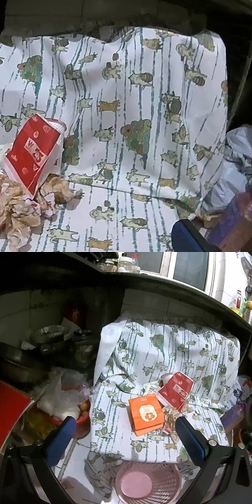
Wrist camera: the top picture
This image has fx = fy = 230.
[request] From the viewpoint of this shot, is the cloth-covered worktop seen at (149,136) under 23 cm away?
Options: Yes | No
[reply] No
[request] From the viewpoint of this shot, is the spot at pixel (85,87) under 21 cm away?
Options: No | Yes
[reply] No
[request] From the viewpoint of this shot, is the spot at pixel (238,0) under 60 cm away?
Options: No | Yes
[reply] Yes
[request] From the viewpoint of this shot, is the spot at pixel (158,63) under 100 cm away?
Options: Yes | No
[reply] Yes
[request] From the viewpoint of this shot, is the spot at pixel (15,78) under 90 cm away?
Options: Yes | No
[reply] Yes
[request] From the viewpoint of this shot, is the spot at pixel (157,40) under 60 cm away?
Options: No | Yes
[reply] Yes
